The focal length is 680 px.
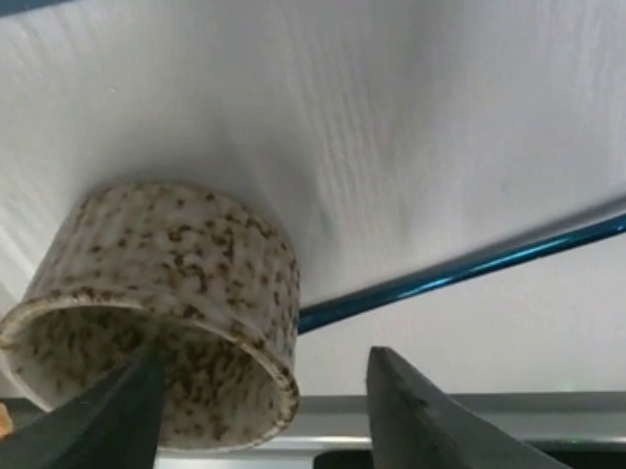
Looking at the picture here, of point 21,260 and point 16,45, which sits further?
point 21,260

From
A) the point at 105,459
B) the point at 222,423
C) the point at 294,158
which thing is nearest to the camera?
the point at 105,459

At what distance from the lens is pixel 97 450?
0.285 feet

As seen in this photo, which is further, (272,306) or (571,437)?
(571,437)

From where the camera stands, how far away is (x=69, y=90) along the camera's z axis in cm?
14.1

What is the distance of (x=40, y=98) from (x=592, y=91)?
112 millimetres

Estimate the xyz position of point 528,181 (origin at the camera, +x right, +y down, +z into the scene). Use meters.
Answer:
(0.047, -0.011, 0.149)

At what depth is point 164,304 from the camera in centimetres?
13.3

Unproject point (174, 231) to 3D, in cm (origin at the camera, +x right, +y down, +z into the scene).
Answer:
(-3.1, -0.1, 14.8)

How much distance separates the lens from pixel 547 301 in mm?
181

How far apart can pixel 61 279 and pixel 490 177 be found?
0.312 feet

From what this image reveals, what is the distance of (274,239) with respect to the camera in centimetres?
16.5

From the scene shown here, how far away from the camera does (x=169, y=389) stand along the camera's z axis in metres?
0.188

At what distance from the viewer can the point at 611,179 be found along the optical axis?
14.7 centimetres

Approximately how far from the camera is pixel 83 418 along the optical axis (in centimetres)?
9.6

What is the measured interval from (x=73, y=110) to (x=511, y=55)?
0.297 ft

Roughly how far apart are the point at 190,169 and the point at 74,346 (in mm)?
61

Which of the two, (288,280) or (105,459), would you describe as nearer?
(105,459)

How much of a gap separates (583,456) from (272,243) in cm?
15.0

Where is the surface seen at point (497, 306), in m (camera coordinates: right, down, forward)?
(0.050, 0.020, 0.184)

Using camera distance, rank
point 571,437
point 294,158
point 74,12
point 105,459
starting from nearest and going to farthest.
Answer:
point 105,459, point 74,12, point 294,158, point 571,437

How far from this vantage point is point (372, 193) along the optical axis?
15.6 cm

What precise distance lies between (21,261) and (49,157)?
1.84 inches
